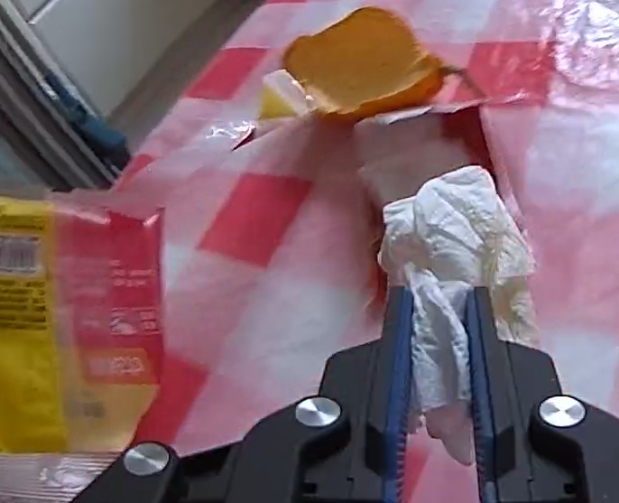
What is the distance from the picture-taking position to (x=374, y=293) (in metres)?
0.23

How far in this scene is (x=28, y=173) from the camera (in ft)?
2.08

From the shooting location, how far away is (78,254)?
0.20 metres

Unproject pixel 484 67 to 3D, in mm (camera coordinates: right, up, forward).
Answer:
(94, 101, 281)

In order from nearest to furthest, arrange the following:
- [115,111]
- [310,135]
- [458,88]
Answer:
[458,88] → [310,135] → [115,111]

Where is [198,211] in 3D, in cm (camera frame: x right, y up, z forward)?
(-6.5, 2.1, 32.0)

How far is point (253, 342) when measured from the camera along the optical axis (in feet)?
0.81

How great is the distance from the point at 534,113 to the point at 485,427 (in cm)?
21.0

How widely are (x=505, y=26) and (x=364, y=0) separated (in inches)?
4.98

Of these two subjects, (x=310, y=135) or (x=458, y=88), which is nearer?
(x=458, y=88)

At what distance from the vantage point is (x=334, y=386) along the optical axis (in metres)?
0.09

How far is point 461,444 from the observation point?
0.12 metres

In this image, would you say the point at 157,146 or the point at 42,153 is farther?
the point at 42,153

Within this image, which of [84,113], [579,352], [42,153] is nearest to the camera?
[579,352]

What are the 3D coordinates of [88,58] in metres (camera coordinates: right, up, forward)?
(-0.559, 0.437, 1.223)

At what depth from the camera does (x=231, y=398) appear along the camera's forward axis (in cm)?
23.6

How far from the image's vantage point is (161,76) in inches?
55.28

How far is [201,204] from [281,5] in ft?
0.69

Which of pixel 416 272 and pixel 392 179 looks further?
pixel 392 179

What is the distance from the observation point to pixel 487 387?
0.276 feet

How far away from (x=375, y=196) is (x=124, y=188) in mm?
201

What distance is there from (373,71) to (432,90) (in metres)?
0.03

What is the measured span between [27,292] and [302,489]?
16.3cm
